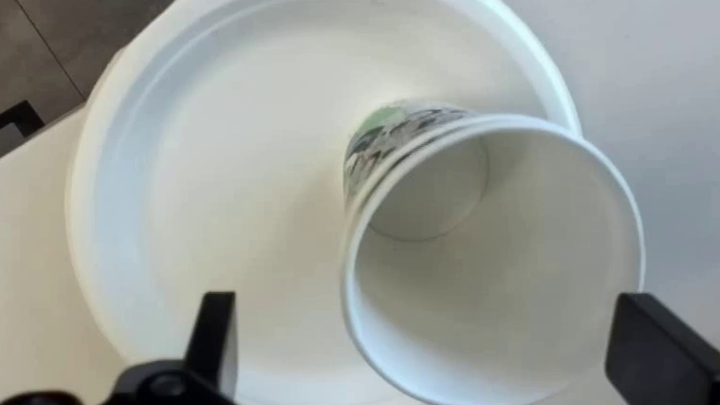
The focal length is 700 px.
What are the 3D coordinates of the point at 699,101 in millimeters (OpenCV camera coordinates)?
(150, -45, 330)

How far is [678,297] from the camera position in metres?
0.360

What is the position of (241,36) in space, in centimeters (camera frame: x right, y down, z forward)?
(-4.8, -6.7, 28.3)

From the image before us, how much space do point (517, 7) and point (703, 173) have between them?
12.1cm

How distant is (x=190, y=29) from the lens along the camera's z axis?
27.2 cm

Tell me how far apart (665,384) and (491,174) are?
0.176 m

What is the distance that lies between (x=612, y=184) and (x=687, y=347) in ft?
0.251

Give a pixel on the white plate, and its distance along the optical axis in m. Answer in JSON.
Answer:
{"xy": [210, 136], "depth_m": 0.300}

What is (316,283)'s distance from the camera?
1.075 feet

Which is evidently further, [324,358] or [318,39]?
[324,358]

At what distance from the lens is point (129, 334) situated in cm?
30.3

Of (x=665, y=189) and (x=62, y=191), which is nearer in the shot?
(x=62, y=191)

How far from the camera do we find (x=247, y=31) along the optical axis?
282 millimetres

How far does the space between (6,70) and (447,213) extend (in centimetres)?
100.2

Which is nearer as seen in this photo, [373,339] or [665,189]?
[373,339]

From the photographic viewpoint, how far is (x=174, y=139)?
29.4cm

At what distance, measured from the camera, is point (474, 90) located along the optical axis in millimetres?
302

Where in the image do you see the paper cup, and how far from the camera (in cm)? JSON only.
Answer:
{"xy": [514, 297], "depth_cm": 25.8}

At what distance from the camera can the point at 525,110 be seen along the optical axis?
0.989 ft
